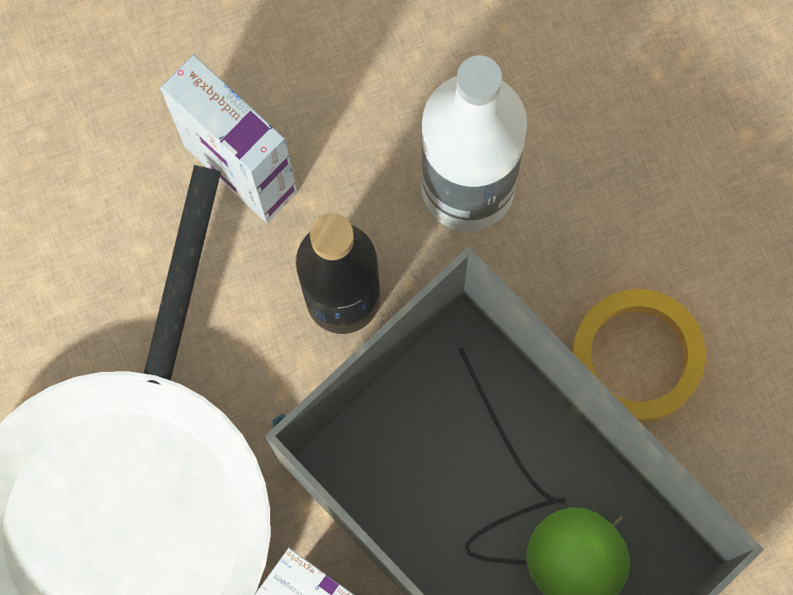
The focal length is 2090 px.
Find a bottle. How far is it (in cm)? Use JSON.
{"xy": [472, 146], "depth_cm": 147.5}
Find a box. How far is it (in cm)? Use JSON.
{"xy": [230, 138], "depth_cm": 152.6}
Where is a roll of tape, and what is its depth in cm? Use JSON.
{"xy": [669, 316], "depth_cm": 164.5}
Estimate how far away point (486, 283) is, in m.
1.531
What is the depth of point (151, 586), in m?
1.629
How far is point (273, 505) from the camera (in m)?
1.644
